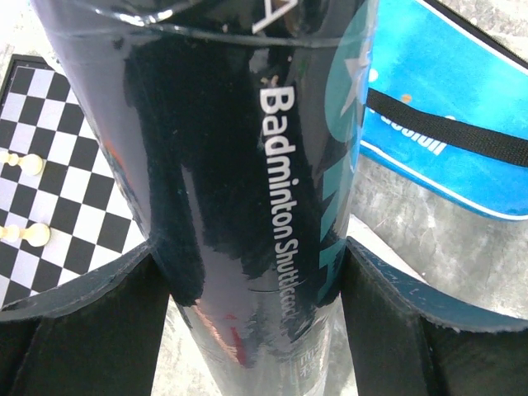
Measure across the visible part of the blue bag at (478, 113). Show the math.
Physical span ~ 12.2 cm
Opposite edges: (435, 191), (513, 53)
Span in the image = sqrt((513 - 435)**2 + (191 - 53)**2) = 159 px
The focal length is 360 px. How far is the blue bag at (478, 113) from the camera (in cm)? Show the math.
Distance = focal length * physical span / span in the image = 360 * 12.2 / 159 = 27.6 cm
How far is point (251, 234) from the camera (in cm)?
8.8
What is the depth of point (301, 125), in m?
0.07
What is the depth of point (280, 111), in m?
0.07
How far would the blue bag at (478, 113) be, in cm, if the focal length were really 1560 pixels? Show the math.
Distance = focal length * physical span / span in the image = 1560 * 12.2 / 159 = 119.7 cm
